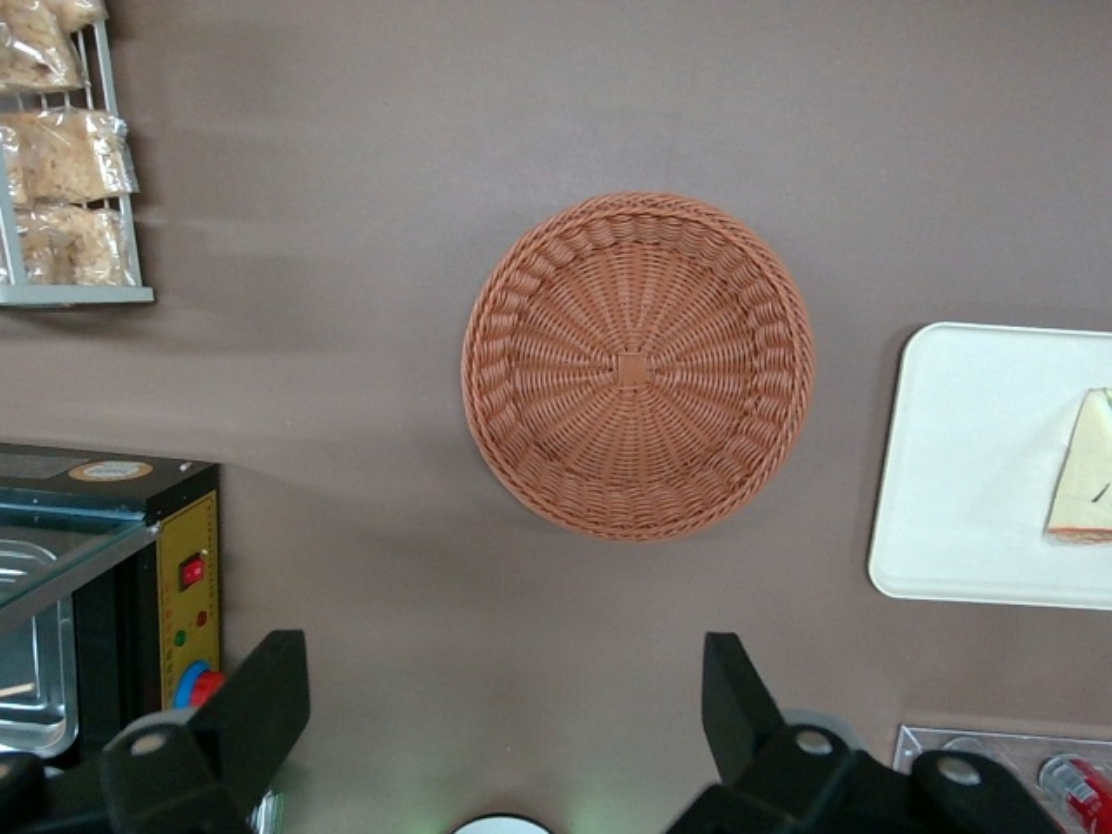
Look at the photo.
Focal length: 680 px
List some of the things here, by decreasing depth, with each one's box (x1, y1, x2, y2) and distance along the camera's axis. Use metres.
- clear plastic container: [893, 726, 1112, 834], 0.688 m
- white rectangular tray: [869, 323, 1112, 610], 0.621 m
- brown wicker basket: [462, 193, 813, 540], 0.606 m
- gray wire rack: [0, 21, 155, 306], 0.567 m
- metal tray: [0, 540, 78, 758], 0.555 m
- plastic bagged bread: [17, 205, 137, 287], 0.554 m
- plastic bagged bread: [0, 108, 137, 203], 0.544 m
- black toaster oven: [0, 443, 221, 768], 0.522 m

